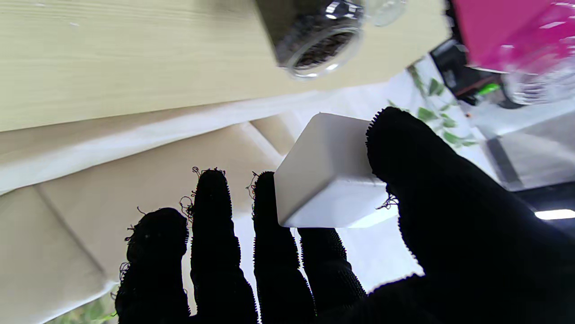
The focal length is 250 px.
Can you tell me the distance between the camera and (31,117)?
0.399 m

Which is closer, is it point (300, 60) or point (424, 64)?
point (300, 60)

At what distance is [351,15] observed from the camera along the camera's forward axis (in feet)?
0.839

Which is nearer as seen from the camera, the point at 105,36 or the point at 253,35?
the point at 105,36

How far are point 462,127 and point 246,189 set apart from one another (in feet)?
3.289

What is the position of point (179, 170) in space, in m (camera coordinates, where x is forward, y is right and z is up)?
(0.508, -0.214, -0.018)

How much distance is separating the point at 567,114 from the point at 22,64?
11.053 ft

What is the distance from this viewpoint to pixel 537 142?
7.684ft

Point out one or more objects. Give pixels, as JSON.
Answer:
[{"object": "lid", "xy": [330, 175]}]

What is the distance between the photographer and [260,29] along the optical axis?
0.414 m

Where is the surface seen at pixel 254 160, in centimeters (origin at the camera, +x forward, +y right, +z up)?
(58.5, -6.8, 0.2)

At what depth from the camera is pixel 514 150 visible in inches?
98.70

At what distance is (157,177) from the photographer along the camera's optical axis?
487 mm

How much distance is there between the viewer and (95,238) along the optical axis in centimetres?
40.9

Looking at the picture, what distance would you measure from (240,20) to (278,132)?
1.028 ft

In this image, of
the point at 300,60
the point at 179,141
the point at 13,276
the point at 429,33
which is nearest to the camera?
the point at 300,60

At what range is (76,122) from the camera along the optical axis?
45.5cm

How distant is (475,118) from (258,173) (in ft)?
9.991
